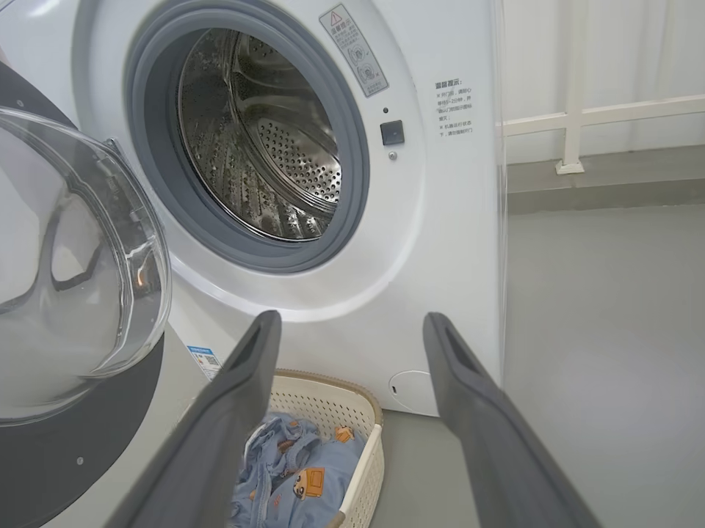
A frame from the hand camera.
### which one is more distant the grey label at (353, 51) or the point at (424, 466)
The point at (424, 466) is further away.

